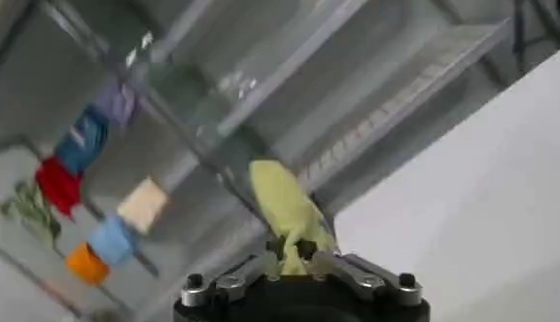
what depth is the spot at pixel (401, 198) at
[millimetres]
about 591 mm
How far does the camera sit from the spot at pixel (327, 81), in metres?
about 1.398 m
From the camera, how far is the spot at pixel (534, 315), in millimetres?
about 307 mm
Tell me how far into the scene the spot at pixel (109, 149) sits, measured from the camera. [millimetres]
about 1548 mm
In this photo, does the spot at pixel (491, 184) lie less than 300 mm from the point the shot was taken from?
nope
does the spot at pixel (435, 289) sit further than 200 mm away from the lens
yep
